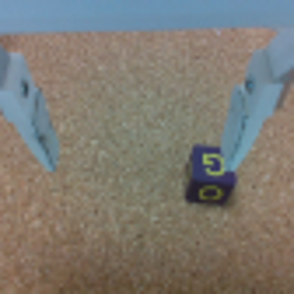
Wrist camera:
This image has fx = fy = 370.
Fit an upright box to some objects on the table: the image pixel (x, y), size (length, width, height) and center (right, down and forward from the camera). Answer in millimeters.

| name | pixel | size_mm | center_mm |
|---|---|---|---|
| purple letter cube | [208, 180] | [37, 37, 35] | [50, 24, 306] |

